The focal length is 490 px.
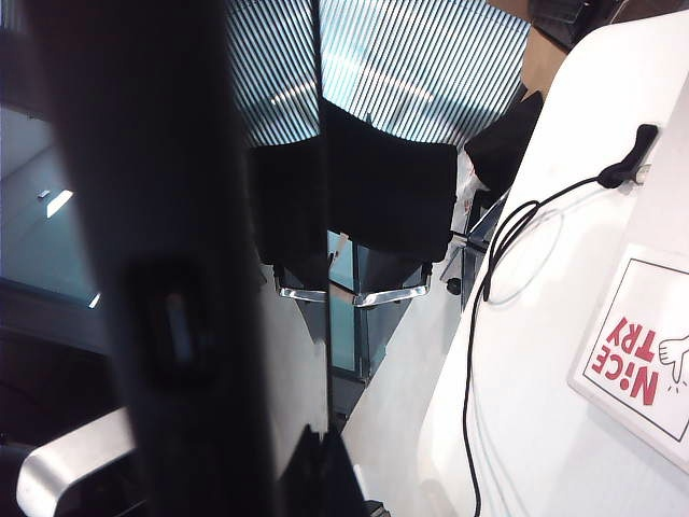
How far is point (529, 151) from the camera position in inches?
19.48

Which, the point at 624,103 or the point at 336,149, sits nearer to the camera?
the point at 624,103

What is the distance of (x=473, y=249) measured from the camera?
68.95 inches

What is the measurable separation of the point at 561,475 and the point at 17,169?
3642 mm

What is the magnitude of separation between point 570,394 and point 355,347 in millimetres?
2700

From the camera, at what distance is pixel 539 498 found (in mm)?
334

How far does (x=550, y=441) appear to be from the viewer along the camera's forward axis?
34.1cm

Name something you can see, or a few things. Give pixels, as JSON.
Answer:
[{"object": "phone", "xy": [162, 269]}]

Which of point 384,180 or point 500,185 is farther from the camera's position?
point 500,185

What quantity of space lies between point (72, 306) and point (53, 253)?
14.17 inches

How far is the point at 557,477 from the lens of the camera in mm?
324

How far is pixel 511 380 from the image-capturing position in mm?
404

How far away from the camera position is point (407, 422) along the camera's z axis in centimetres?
203.0

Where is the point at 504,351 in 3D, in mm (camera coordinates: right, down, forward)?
(133, 82, 427)

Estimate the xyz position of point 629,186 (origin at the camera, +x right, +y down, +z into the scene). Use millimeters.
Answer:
(195, -49, 345)

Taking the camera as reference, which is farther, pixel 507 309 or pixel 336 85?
pixel 336 85

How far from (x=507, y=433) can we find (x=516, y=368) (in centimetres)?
5.1

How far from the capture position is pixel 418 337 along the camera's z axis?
2184mm
